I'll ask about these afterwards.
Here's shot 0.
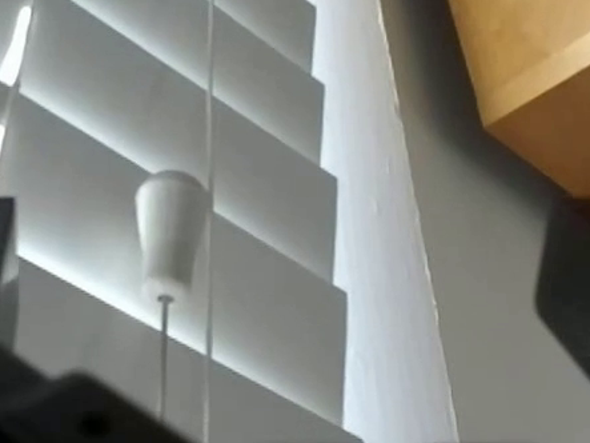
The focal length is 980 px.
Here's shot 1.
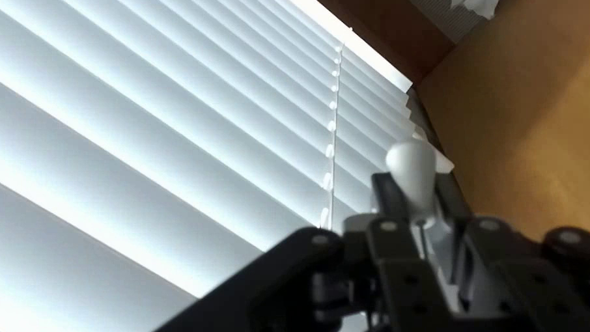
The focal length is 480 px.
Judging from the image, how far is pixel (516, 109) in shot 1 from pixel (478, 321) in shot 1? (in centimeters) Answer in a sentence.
The direct distance between pixel (516, 109) in shot 1 and pixel (478, 321) in shot 1 works out to 76.4 cm.
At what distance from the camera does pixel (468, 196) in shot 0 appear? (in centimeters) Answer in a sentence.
Pixel (468, 196) in shot 0 lies at roughly 60.1 cm from the camera.
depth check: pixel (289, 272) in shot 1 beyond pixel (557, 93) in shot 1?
No.
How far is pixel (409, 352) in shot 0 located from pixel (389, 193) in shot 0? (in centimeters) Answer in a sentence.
The 3D distance between pixel (409, 352) in shot 0 and pixel (389, 193) in shot 0 comes to 8.0 cm.
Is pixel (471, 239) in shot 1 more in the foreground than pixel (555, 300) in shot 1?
No.
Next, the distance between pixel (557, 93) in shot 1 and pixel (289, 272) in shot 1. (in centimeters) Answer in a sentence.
Pixel (557, 93) in shot 1 and pixel (289, 272) in shot 1 are 74.1 cm apart.
